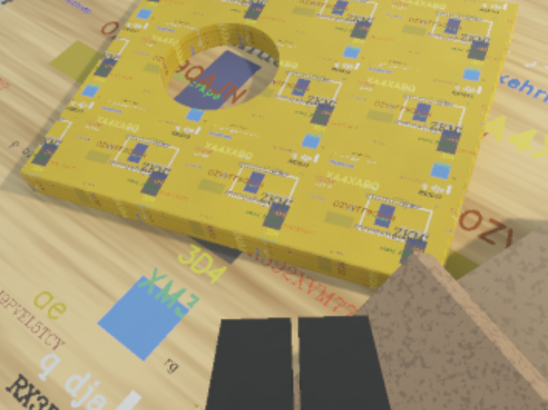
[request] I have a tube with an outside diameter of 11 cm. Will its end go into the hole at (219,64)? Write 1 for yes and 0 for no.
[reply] 0
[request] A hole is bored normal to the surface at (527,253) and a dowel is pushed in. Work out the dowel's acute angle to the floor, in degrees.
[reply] 90
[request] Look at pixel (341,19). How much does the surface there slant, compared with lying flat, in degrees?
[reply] 0
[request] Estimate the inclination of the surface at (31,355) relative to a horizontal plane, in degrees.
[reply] 0
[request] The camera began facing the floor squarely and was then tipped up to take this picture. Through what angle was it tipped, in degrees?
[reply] 35
